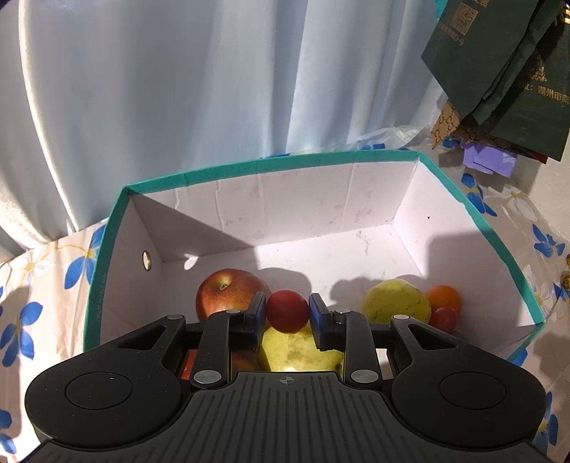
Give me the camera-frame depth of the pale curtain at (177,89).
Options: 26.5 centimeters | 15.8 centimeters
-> 26.5 centimeters
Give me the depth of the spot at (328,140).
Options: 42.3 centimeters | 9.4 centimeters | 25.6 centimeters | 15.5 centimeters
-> 42.3 centimeters
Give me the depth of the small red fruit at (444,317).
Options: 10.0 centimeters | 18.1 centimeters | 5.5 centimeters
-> 18.1 centimeters
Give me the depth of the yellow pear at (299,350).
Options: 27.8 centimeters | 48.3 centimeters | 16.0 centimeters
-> 16.0 centimeters
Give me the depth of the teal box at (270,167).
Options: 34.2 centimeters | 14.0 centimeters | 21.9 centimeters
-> 21.9 centimeters
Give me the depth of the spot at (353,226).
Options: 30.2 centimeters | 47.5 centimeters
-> 30.2 centimeters
